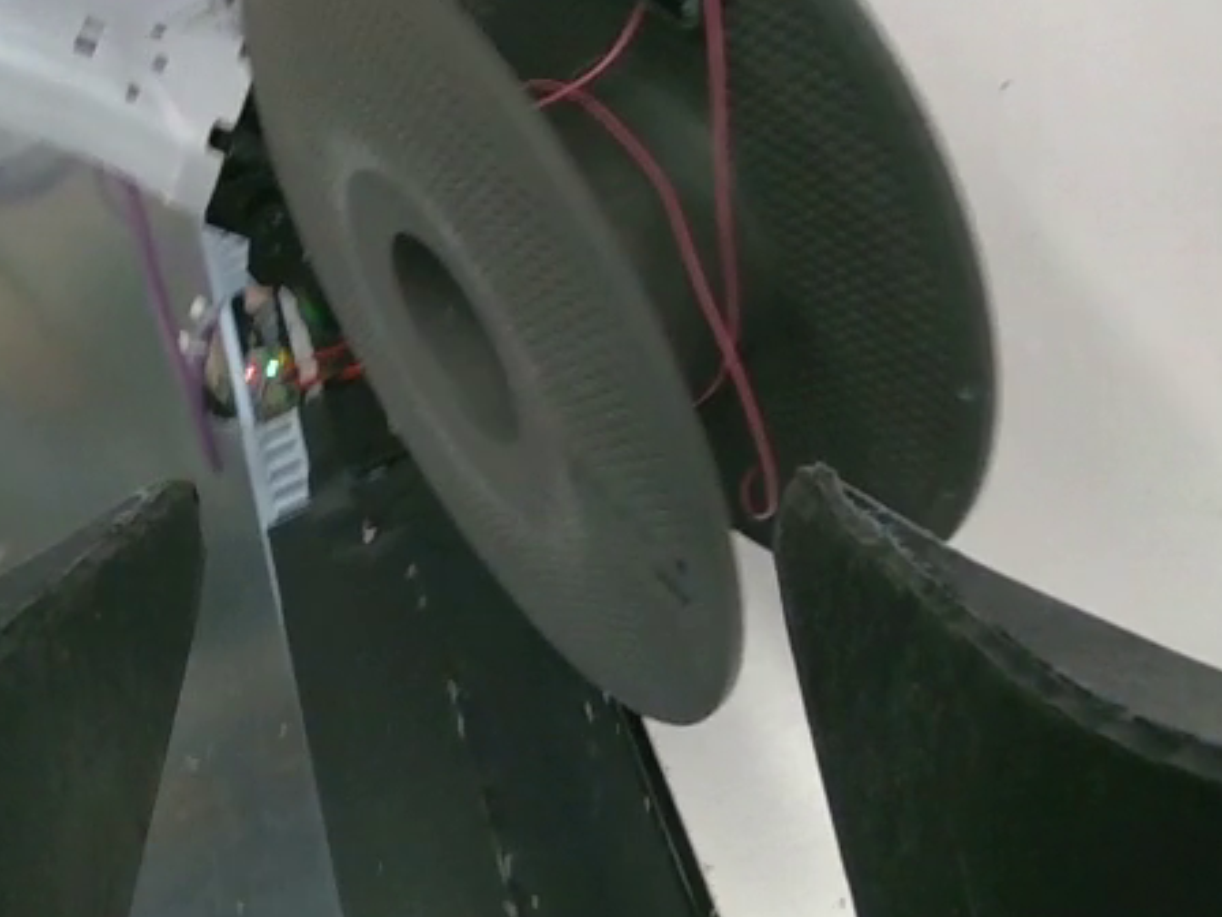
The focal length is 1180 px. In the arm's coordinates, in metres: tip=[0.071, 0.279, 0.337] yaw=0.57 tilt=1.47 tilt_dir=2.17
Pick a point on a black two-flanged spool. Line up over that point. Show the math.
Black two-flanged spool: pixel (484, 230)
Spot straight below the gripper: (785, 896)
Error right in the image ≈ -0.010 m
Error up in the image ≈ 0.066 m
Image right, in the arm's axes = (cos(yaw), sin(yaw)) = (cos(0.57), sin(0.57)) = (0.842, 0.540)
Image up, in the arm's axes = (-sin(yaw), cos(yaw)) = (-0.540, 0.842)
Move = error right · image right + error up · image up = -0.010 · (0.842, 0.540) + 0.066 · (-0.540, 0.842) = (-0.044, 0.050) m
New position = tip + move = (0.071, 0.279) + (-0.044, 0.050) = (0.027, 0.329) m
Distance to move = √((-0.044)² + 0.050²) = 0.067 m
Lined up before the move (within 0.02 m)? 0.067 ≥ 0.02, so no
